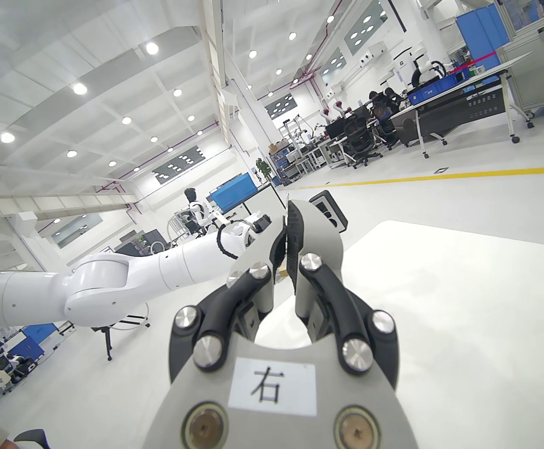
- Report the depth value at the surface at x=258, y=18. A rough figure will do.
- approximately 381 centimeters
- Report the depth value at the surface at x=169, y=87. A rough figure will do.
- approximately 421 centimeters
- Report the depth value at the surface at x=338, y=141. A rough figure will do.
- approximately 388 centimeters
